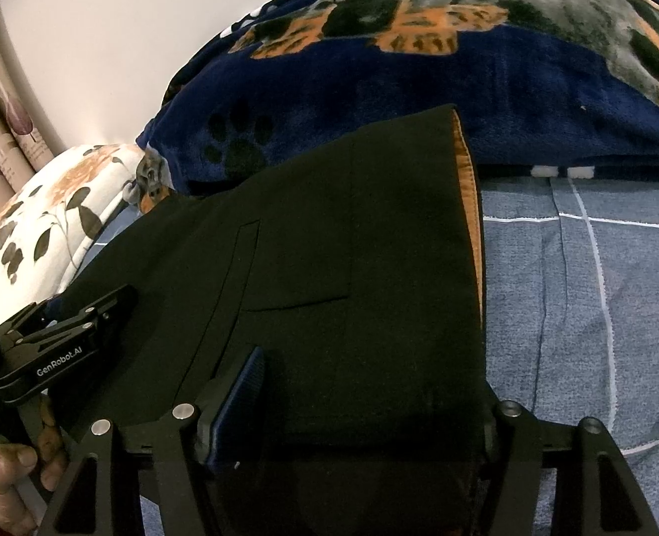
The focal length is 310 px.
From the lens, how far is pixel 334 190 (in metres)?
0.140

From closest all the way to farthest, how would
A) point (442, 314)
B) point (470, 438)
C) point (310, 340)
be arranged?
point (470, 438) → point (442, 314) → point (310, 340)

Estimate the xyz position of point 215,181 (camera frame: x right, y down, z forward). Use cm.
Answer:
(-10.1, -7.5, 25.2)

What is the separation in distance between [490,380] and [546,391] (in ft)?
0.078

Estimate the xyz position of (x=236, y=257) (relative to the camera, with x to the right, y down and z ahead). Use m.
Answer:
(-0.051, -0.006, 0.166)

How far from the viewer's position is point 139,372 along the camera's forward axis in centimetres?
15.1

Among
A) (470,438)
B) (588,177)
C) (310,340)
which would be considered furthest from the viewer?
(588,177)

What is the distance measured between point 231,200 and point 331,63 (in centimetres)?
11.1

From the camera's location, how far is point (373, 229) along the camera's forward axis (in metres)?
0.119

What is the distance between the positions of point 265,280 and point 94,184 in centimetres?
44.3

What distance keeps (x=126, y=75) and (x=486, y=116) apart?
23.08 inches

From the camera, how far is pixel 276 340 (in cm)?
12.0

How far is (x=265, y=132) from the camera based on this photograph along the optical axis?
0.661 feet

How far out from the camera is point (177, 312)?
167 mm

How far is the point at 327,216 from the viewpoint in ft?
0.451

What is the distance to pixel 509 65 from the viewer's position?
117mm

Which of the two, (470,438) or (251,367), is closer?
(470,438)

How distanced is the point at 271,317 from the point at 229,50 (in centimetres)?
26.8

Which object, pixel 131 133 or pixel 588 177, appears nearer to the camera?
pixel 588 177

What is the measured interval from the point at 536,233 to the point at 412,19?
14.6 cm

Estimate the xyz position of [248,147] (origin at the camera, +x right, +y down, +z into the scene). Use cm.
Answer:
(-6.1, -8.9, 21.5)

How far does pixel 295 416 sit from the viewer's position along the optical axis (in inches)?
3.68

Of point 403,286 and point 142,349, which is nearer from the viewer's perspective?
point 403,286
